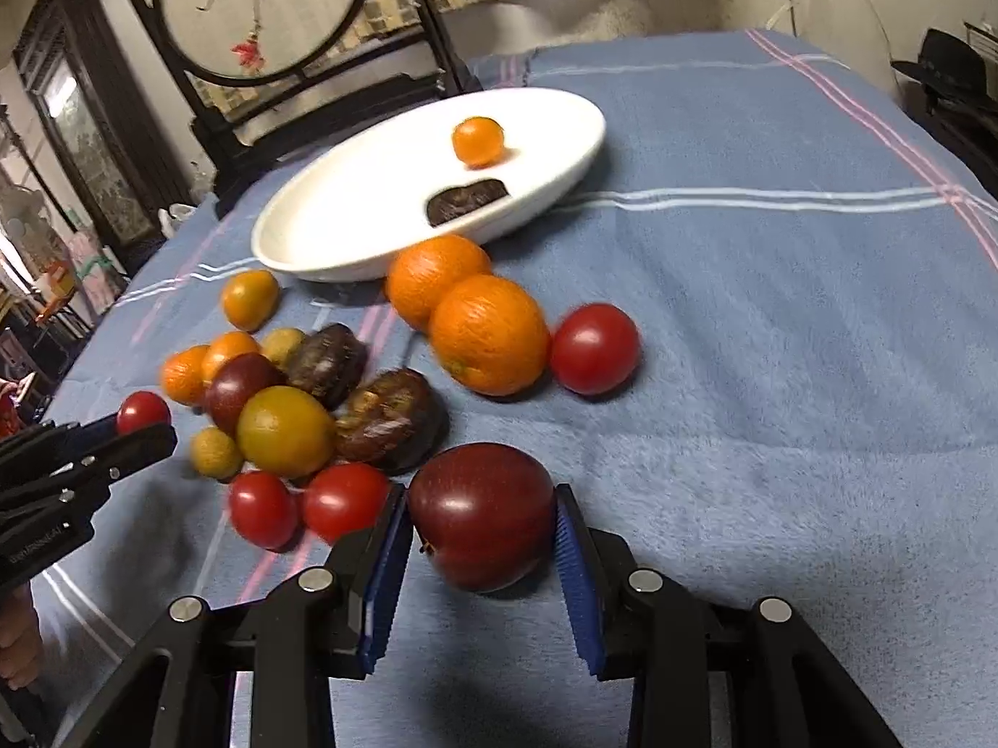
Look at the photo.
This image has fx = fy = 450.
Turning the photo upside down by flipping it top to bottom, on which side would the blue cloth located at [835, 425] appear, right or left?
right
Starting from the middle of the photo, should the arm slide left or right to touch the blue cloth located at [835, 425]?
right
